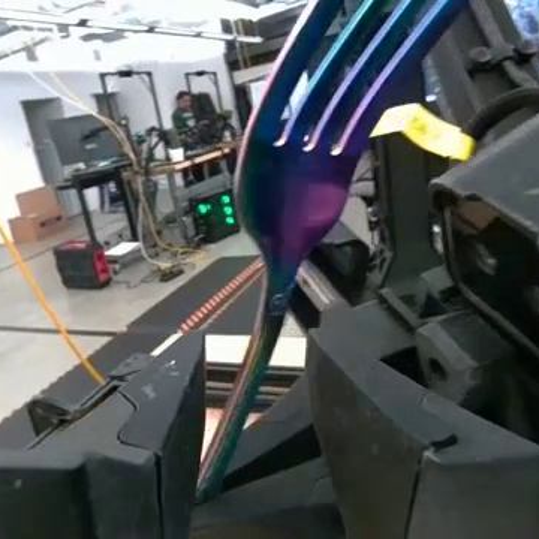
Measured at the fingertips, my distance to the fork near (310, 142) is 4.8 cm.
